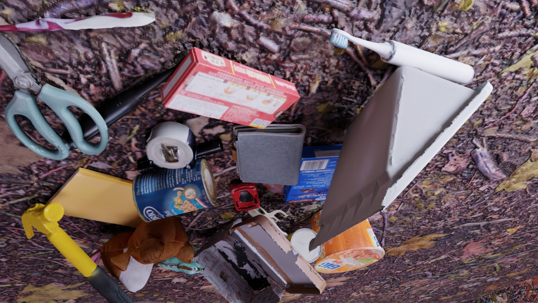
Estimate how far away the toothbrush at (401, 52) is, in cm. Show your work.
Opposite edges: (330, 33), (473, 76)
True size across the view: about 18.0 cm
Size in the image = sqrt((473 - 330)^2 + (76 - 33)^2) = 149 px
Focal length: about 390 px
Depth = focal length * true size / size in the image = 390 * 18.0 / 149 = 47.1 cm
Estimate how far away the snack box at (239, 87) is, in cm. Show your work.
Opposite edges: (172, 73), (282, 113)
True size across the view: about 13.8 cm
Size in the image = sqrt((282 - 172)^2 + (113 - 73)^2) = 117 px
Depth = focal length * true size / size in the image = 390 * 13.8 / 117 = 46.0 cm
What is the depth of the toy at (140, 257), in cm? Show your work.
Opposite edges: (95, 262), (179, 218)
True size across the view: about 17.6 cm
Size in the image = sqrt((179 - 95)^2 + (262 - 218)^2) = 95 px
Depth = focal length * true size / size in the image = 390 * 17.6 / 95 = 72.3 cm
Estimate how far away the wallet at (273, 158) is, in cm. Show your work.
Opposite edges: (233, 143), (303, 143)
True size across the view: about 10.5 cm
Size in the image = 303 - 233 = 70 px
Depth = focal length * true size / size in the image = 390 * 10.5 / 70 = 58.5 cm
